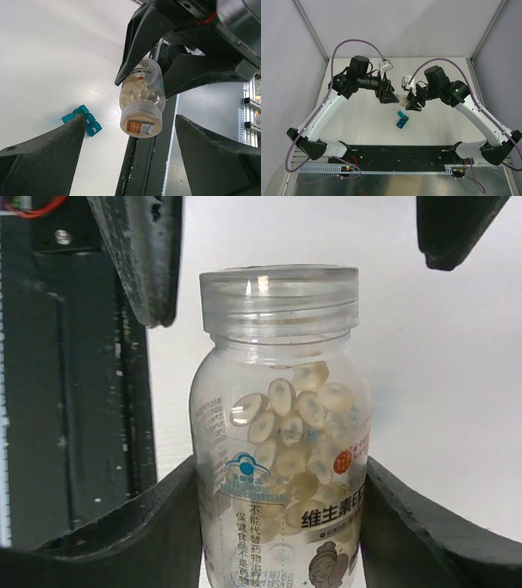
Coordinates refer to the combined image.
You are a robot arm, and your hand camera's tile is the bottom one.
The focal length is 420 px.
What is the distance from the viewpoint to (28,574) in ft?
0.15

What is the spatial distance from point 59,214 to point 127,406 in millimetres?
217

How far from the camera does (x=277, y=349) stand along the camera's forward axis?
0.10 meters

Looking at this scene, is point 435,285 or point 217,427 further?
point 435,285

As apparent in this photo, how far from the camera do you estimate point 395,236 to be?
464mm

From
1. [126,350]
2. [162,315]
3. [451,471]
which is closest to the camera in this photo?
[162,315]

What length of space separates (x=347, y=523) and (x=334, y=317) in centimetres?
5.6

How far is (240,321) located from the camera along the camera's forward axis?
0.09 metres

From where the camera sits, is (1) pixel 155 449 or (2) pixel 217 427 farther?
(1) pixel 155 449

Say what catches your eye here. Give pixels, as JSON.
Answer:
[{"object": "clear screw cap", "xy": [279, 299]}]

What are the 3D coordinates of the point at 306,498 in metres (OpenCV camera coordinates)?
(0.011, 0.027, 0.104)

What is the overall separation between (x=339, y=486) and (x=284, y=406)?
0.03 metres

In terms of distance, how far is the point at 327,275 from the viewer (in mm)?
97

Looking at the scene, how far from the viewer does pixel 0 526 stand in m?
0.42

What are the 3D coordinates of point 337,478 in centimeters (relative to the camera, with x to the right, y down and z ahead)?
(2.0, 2.2, 10.6)

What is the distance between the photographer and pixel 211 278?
9.6 cm

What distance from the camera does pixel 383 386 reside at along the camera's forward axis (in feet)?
1.44
